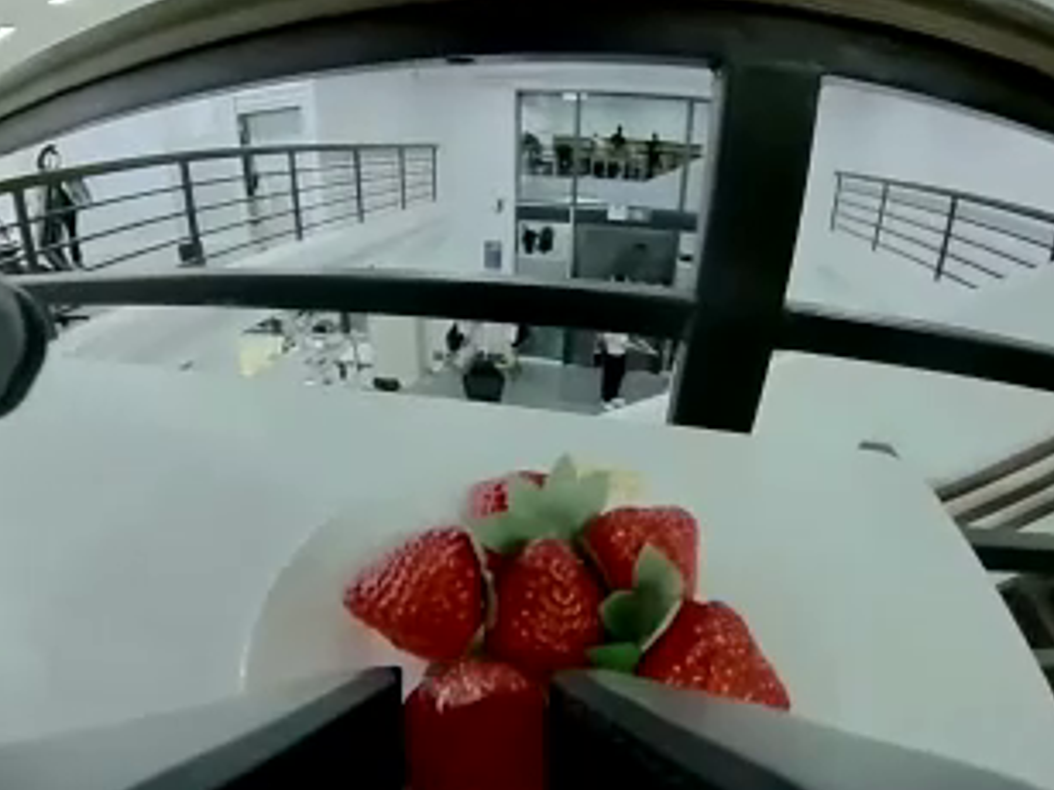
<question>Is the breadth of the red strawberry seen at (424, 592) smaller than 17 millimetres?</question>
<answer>Nope</answer>
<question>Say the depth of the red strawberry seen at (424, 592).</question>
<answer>Approximately 109 millimetres</answer>
